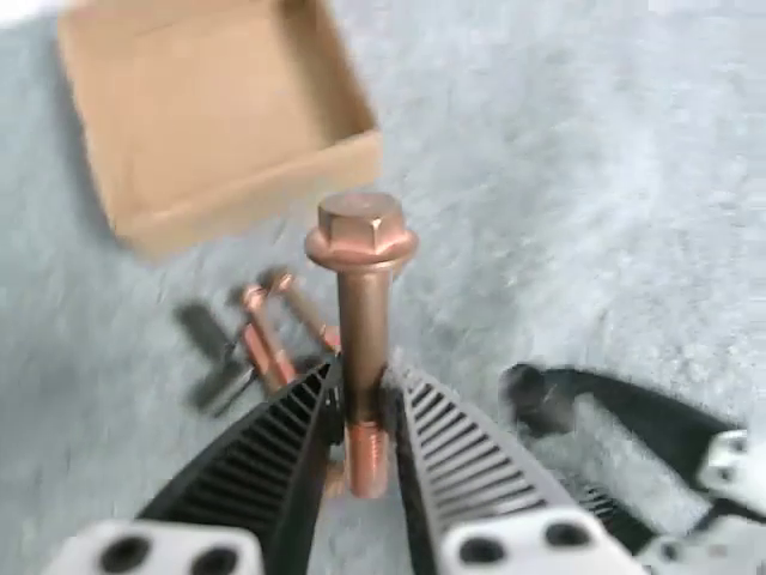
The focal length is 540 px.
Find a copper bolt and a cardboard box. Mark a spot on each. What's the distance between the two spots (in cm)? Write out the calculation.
Copper bolt: pixel (254, 296), depth ≈ 33.0 cm
Cardboard box: pixel (224, 110), depth ≈ 36.0 cm
Gap across the image ≈ 12.6 cm
Depth gap = 36.0 - 33.0 = 3.0 cm
Distance = √(gap across the image² + depth gap²) = √(12.6² + 3.0²) = 13.0 cm
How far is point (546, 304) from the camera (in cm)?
32.6
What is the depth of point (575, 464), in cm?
30.5
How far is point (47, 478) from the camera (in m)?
0.30
